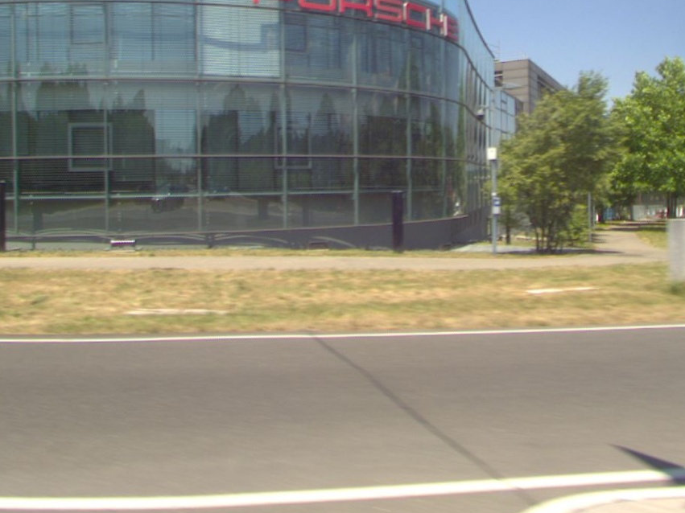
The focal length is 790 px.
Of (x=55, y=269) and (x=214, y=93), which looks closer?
(x=55, y=269)

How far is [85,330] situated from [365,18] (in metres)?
18.4

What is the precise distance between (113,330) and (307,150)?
16.5 meters

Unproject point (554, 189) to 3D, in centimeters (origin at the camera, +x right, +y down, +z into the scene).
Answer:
(631, -193, 2341)

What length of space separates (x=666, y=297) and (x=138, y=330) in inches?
332

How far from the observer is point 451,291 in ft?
42.6

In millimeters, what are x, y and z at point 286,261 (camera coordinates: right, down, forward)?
(-1253, 102, 18061)

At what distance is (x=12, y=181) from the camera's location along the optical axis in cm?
2463

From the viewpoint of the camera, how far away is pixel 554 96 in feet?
79.3

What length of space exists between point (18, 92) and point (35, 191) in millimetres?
2789

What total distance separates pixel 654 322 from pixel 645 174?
5991cm

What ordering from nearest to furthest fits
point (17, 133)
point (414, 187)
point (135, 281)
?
point (135, 281), point (17, 133), point (414, 187)

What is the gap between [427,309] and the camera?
11179 millimetres

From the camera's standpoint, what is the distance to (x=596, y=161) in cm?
2427

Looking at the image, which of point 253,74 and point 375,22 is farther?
point 375,22

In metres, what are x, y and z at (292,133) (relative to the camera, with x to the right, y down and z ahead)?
(-1.60, -3.84, 25.30)

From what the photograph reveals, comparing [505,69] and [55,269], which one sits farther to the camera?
[505,69]

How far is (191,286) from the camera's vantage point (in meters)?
13.0

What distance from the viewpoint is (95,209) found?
23.5 meters

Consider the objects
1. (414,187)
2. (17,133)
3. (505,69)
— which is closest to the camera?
(17,133)

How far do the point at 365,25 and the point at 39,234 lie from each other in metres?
11.8

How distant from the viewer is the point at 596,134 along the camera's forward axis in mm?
24847

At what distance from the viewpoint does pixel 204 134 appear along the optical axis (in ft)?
76.2
